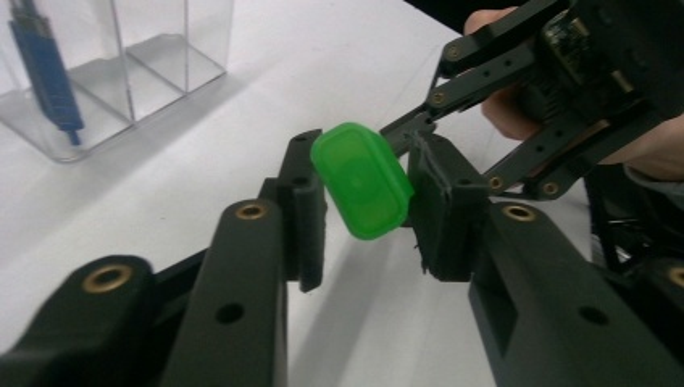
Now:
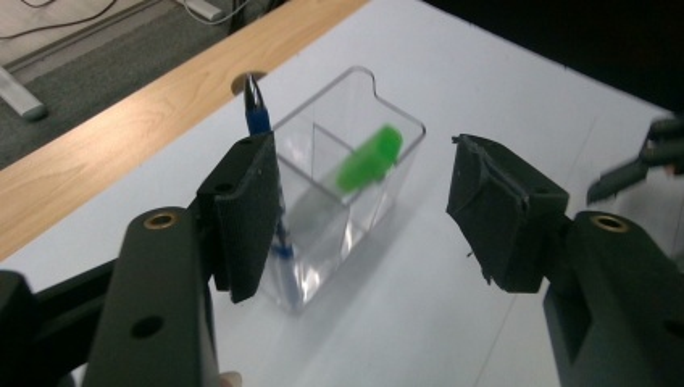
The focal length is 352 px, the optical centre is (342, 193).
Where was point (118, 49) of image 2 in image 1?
out of view
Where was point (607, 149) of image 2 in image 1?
hidden
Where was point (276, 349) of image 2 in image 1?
[30, 195]
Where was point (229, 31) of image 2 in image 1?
out of view
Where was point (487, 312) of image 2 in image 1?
hidden
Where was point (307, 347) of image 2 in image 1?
[79, 195]
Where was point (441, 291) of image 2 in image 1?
[267, 154]
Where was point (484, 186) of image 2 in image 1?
on the gripper
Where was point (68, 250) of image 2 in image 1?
out of view
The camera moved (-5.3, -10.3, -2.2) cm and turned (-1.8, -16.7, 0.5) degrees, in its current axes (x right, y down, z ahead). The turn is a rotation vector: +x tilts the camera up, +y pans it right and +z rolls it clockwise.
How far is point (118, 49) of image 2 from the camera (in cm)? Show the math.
Match in image 1: out of view, so can't triangulate
Depth by eye ≈ 131.2 cm
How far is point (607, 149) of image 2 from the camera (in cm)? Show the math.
Match in image 1: hidden, so can't triangulate
Depth by eye ≈ 34.5 cm
